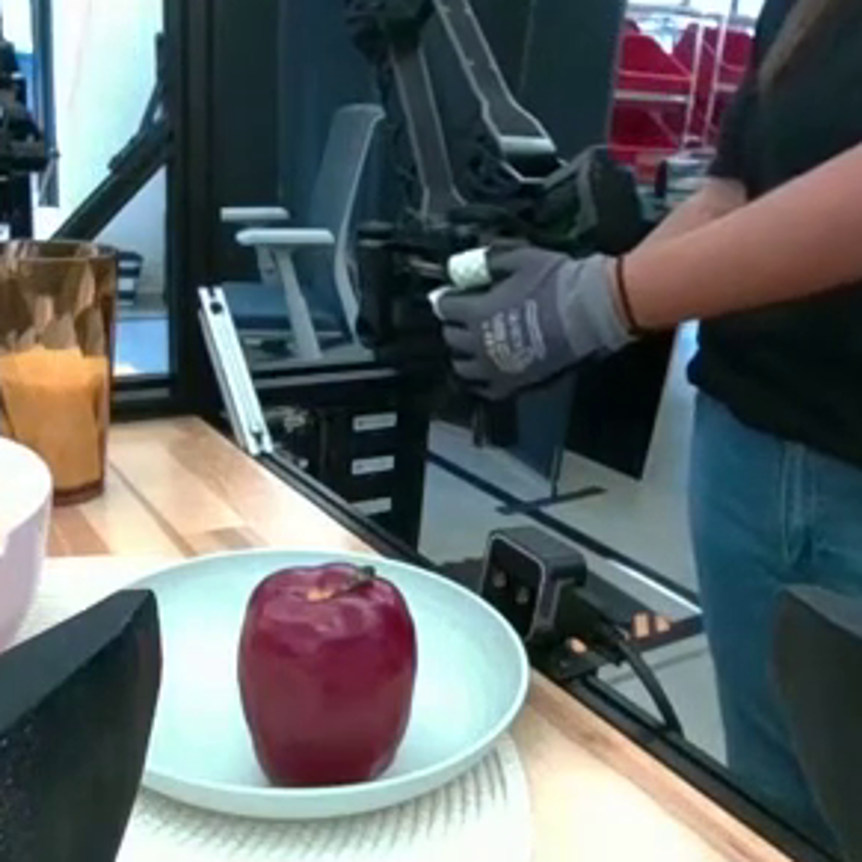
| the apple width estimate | 0.063 m |
